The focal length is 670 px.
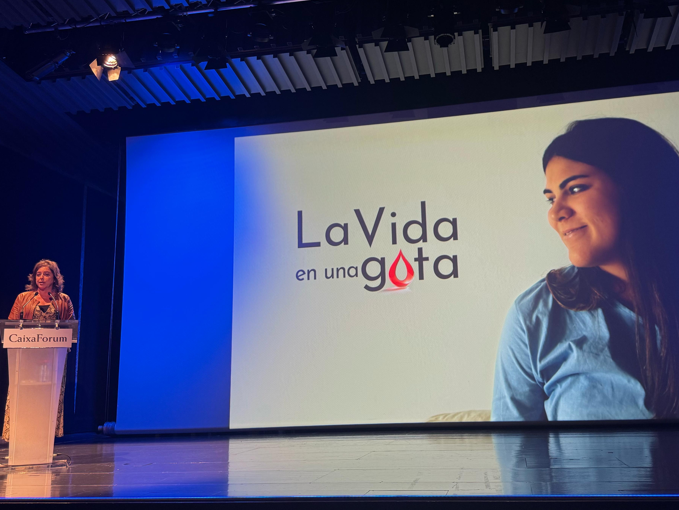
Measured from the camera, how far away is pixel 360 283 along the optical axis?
18.7ft

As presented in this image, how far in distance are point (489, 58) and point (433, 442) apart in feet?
10.7

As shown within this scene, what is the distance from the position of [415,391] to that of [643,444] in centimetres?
210

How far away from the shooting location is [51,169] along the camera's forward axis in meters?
7.79

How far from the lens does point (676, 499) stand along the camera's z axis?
1668 mm

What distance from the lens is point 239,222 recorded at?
20.1 ft

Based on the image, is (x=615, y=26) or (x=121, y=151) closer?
(x=615, y=26)

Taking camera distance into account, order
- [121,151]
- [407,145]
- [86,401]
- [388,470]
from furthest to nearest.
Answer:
[86,401] > [121,151] > [407,145] > [388,470]

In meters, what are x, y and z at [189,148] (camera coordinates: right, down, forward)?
(-1.42, -1.02, 6.46)

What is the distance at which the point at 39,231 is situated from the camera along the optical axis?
7.48 meters

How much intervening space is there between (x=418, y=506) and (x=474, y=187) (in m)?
4.12

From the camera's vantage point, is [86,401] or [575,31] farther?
[86,401]

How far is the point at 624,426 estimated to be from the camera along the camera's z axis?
16.4 ft

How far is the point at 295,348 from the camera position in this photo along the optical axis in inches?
227

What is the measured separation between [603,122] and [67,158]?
224 inches

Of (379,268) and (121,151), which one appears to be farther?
(121,151)

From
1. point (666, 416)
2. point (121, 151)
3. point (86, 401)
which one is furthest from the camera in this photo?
point (86, 401)

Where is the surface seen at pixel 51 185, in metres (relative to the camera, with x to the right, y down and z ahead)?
(-3.24, -0.78, 7.74)

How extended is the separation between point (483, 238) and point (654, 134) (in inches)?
64.7

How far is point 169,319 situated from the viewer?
6168mm

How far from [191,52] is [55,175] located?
3391mm

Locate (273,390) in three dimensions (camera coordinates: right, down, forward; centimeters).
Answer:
(-55, 116, 575)

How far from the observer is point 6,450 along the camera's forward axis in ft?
16.6
